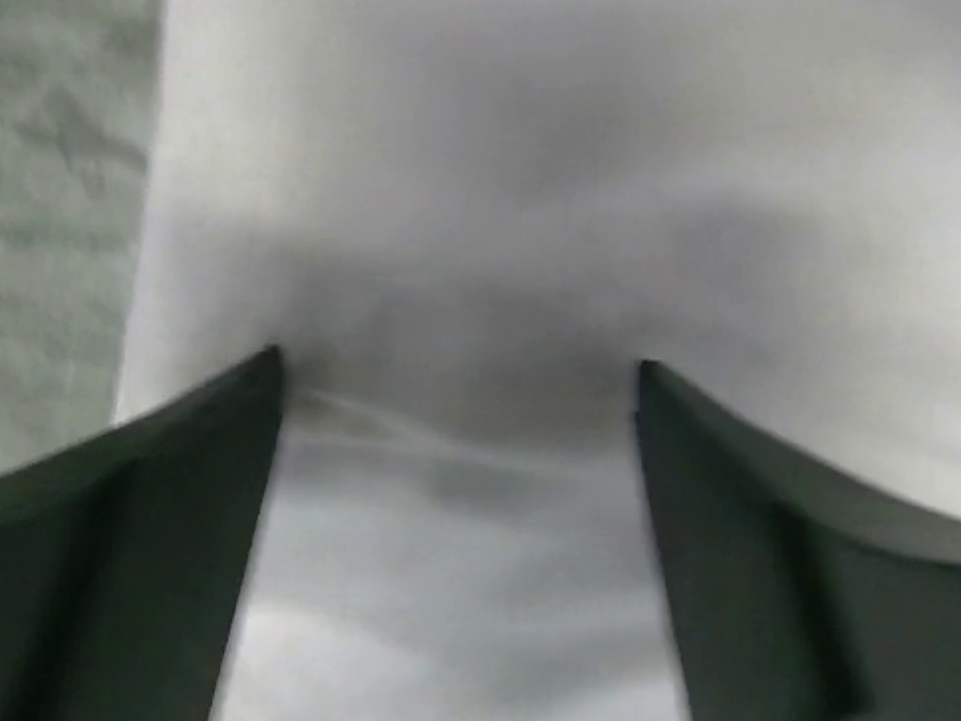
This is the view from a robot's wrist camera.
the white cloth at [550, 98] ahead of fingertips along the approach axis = 3.5 centimeters
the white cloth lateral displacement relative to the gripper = 1.7 centimeters to the right
